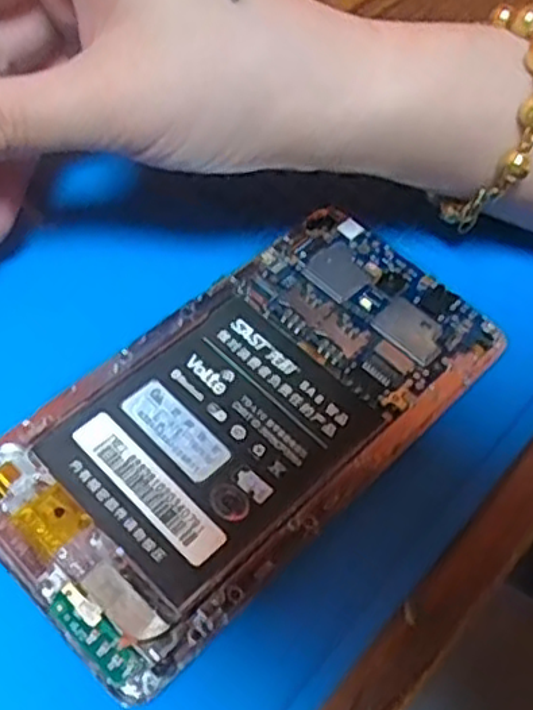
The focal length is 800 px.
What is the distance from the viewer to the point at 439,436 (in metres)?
0.212

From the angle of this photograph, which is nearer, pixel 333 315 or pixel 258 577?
pixel 258 577

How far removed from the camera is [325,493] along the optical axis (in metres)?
0.197

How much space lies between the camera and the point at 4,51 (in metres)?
0.207

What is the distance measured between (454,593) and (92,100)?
0.472ft

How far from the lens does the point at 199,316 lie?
22.3 centimetres

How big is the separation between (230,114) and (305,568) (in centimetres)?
10.8

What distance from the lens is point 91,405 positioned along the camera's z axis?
0.672 ft

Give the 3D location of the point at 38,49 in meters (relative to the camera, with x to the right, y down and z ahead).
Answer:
(-0.061, -0.081, 0.208)

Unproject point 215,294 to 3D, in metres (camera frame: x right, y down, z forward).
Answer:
(-0.015, -0.017, 0.228)

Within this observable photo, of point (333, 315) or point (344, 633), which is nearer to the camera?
point (344, 633)

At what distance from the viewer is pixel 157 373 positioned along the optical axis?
21.3 cm

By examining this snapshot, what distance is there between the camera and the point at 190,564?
185mm

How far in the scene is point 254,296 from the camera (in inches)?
9.03

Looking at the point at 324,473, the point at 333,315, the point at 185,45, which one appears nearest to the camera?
the point at 185,45

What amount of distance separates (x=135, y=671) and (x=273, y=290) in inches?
4.25

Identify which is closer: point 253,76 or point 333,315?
point 253,76

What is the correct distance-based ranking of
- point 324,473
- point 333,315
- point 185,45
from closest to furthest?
point 185,45, point 324,473, point 333,315

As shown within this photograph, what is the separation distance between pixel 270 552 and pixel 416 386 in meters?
0.061

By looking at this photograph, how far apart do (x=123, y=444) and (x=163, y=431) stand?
11 mm

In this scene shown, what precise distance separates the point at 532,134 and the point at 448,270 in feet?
0.182

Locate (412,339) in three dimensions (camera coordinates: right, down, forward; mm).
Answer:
(40, -4, 225)

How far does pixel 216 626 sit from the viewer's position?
17.7 cm
